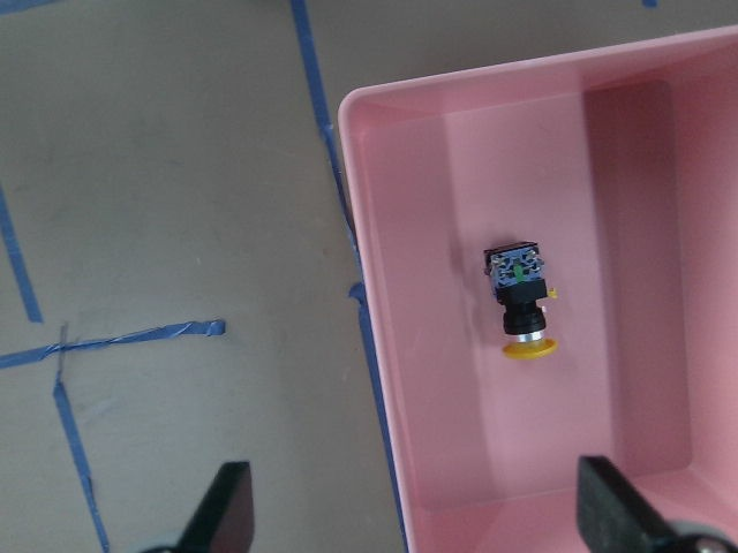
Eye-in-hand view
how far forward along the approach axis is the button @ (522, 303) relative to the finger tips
Approx. 207mm.
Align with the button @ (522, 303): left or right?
The button @ (522, 303)? right.
